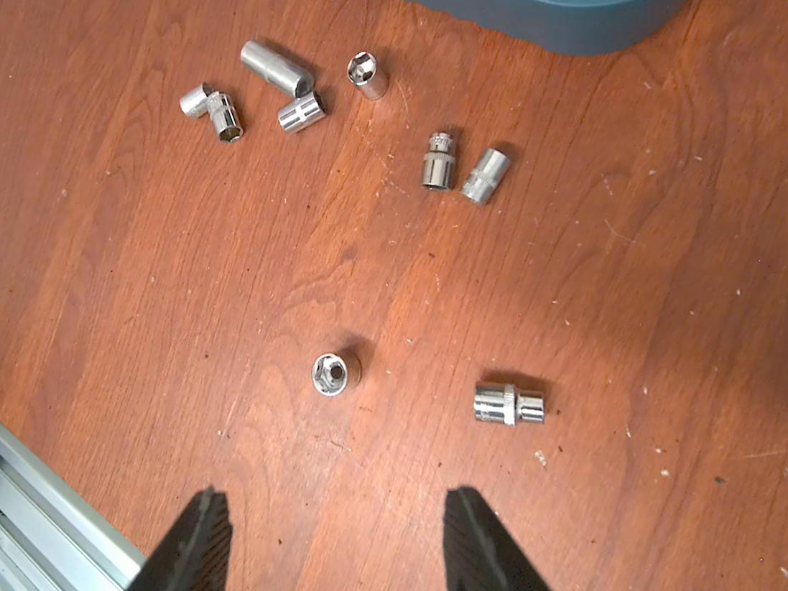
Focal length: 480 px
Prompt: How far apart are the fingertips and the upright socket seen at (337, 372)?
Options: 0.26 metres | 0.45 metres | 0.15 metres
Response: 0.15 metres

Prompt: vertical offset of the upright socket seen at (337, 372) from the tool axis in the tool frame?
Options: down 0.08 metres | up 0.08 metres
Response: down 0.08 metres

